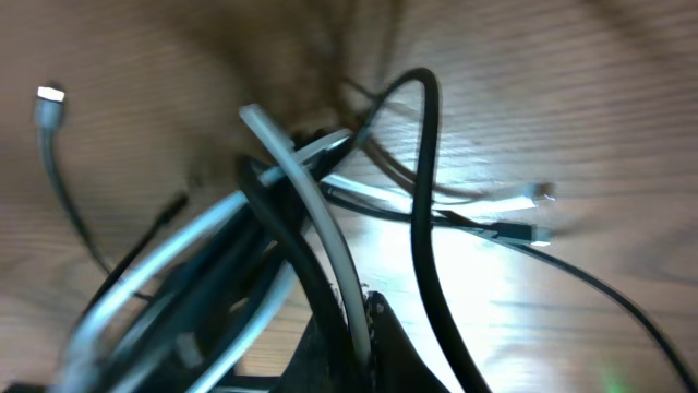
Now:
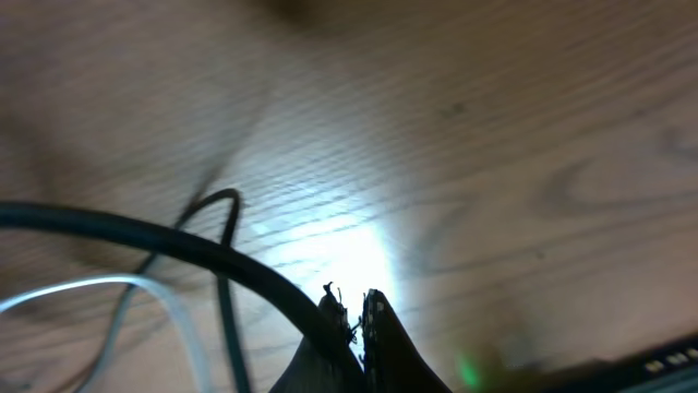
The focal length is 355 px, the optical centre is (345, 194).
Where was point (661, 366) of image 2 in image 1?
out of view
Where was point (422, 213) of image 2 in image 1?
[689, 203]
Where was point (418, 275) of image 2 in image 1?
[640, 274]
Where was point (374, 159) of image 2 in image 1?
[659, 122]
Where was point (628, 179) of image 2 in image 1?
out of view
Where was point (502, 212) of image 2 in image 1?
out of view
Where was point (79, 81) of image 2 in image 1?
out of view
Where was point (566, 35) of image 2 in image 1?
out of view
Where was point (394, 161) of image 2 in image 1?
[687, 129]
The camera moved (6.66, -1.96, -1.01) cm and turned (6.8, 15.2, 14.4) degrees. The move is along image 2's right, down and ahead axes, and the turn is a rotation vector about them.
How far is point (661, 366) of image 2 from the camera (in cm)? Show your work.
Same point in image 1: out of view, so can't triangulate
Depth by eye ≈ 29.0 cm
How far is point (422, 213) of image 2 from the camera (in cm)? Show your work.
Same point in image 1: (689, 203)
Lens distortion: small
Corrected for the turn = (689, 203) rotated by (-6.8, -15.2, -14.4) degrees = (539, 180)
Shift in x = 539 - 422 = 117 px
Pixels from centre = 539 - 345 = 194 px
Depth = (focal length * move right - pixels from centre * move ahead) / shift = (355 * 6.66 - 194 * (-1.01)) / 117 = (2364.3 - (-195.94)) / 117 = 2560.24 / 117 = 21.9 cm
